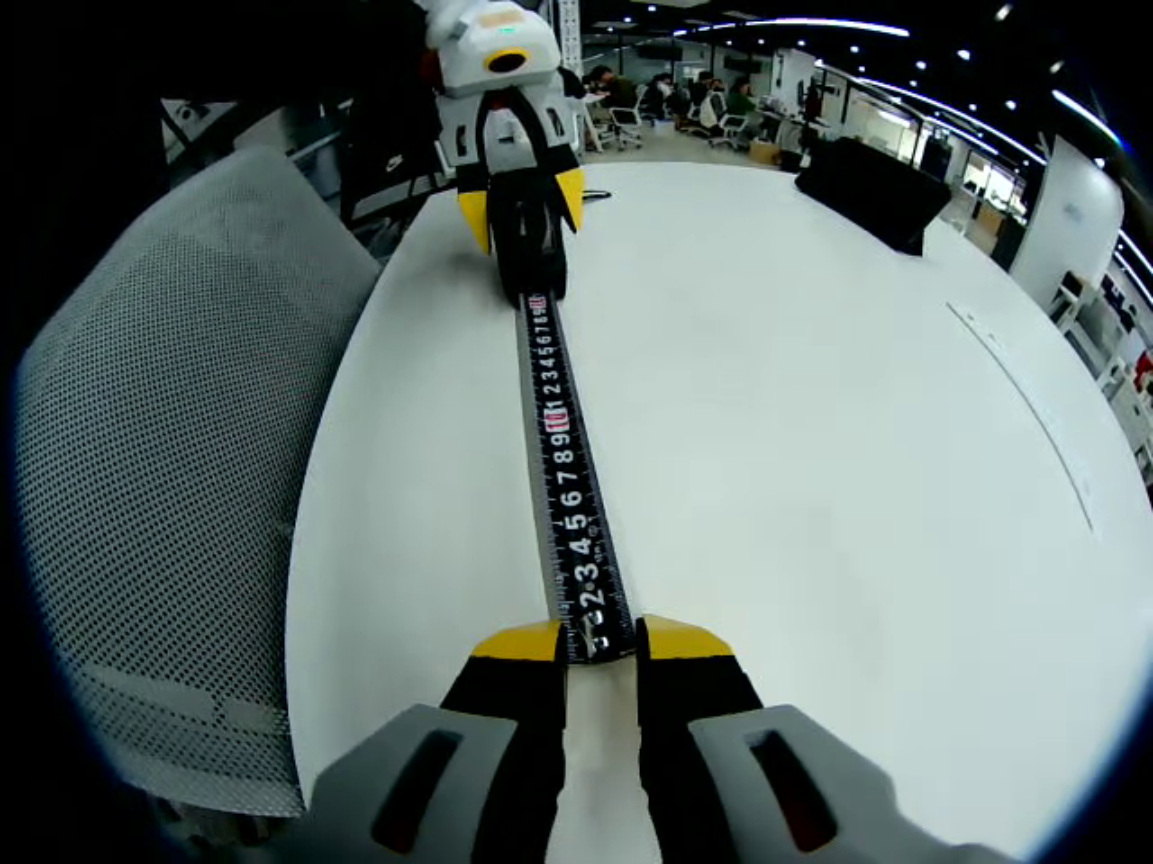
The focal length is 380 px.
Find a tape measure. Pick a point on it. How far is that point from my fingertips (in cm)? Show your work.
Where the fingertips would meet: pixel (603, 616), depth: about 12.5 cm
Tape measure: pixel (586, 589), depth: about 12.6 cm
Ahead = object depth - fingertip depth = 12.6 - 12.5 = 0.1 cm
Right of the fingertips: about -0.6 cm
Down from the fingertips: about -1.1 cm
Distance = sqrt(ahead^2 + right^2 + down^2) = sqrt(0.1^2 + (-0.6)^2 + (-1.1)^2) = 1.3 cm
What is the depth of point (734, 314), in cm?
23.3
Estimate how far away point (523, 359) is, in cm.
20.6
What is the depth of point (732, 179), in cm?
45.3
